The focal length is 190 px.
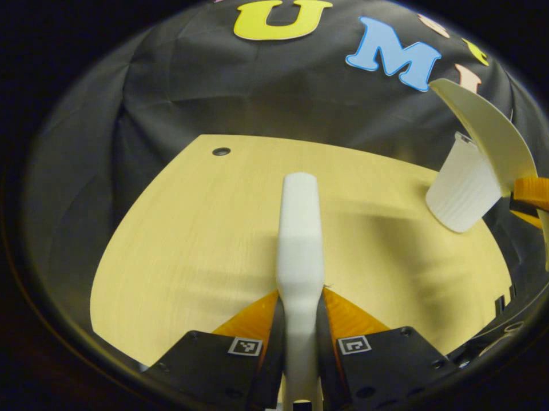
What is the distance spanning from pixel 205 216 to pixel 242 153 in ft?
0.949

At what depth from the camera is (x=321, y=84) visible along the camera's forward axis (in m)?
0.498

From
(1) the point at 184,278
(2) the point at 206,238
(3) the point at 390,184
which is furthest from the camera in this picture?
(3) the point at 390,184

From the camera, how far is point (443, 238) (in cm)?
30.2

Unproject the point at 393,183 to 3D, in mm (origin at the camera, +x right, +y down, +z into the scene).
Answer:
(357, -79, 467)

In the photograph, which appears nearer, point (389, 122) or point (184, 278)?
point (184, 278)

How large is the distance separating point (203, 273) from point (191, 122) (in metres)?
0.647

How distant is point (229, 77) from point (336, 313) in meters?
0.747

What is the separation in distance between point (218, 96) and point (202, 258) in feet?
2.034

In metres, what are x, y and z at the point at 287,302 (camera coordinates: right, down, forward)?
(0.007, 0.078, 0.112)

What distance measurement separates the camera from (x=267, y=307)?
114mm

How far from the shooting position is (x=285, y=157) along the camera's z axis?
0.532 meters

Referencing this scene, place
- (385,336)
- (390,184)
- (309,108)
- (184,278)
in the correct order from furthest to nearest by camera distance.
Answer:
(309,108) > (390,184) > (184,278) > (385,336)

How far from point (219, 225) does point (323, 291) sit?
239 mm

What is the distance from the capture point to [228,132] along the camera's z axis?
65.0cm

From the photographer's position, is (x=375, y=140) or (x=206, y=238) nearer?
(x=206, y=238)

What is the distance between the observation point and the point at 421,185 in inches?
19.03

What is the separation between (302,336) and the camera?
93 mm

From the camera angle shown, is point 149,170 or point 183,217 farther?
point 149,170

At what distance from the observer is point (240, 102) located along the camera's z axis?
0.563 meters

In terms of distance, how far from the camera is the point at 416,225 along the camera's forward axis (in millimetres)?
338

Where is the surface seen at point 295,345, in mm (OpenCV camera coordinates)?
(10, 108, 90)

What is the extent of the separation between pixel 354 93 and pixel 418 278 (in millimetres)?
681
